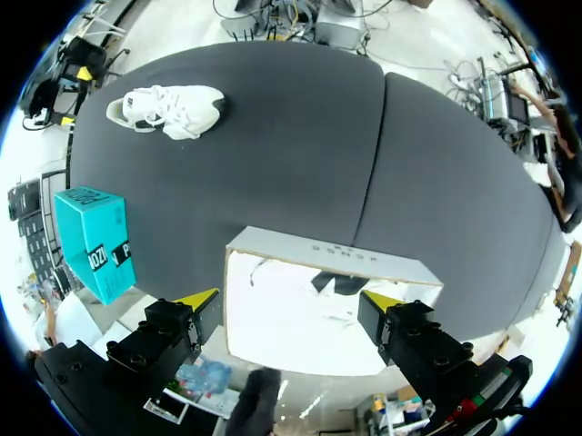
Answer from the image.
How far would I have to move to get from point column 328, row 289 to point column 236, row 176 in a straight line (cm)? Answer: 25.8
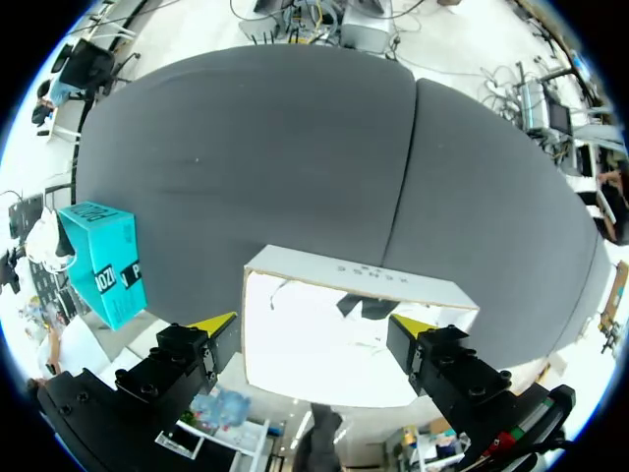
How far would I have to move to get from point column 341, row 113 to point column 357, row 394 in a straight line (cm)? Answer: 52.0
